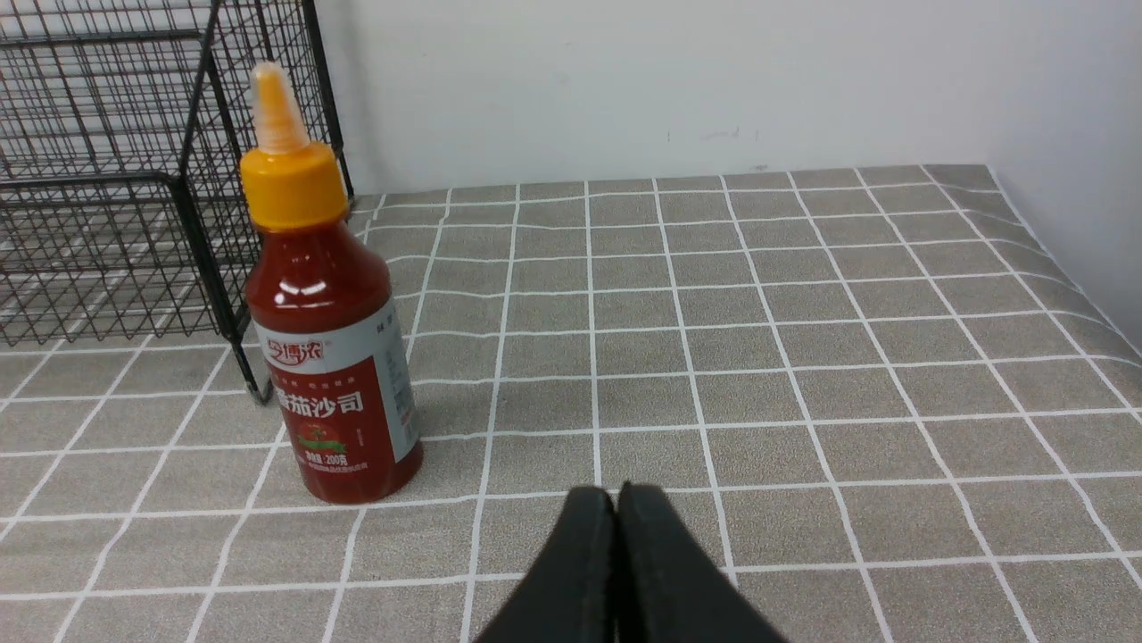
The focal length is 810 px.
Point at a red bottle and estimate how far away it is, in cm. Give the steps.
Location: (318, 288)
Opposite edges: (248, 303), (383, 261)
Apparent size = sqrt((383 - 248)^2 + (303 - 261)^2) = 141 px
Actual size: about 4.8 cm
Distance from the camera = focal length * actual size / apparent size = 810 * 4.8 / 141 = 27.6 cm
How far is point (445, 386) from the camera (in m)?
0.408
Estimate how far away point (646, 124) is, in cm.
57.4
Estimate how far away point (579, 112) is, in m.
0.565
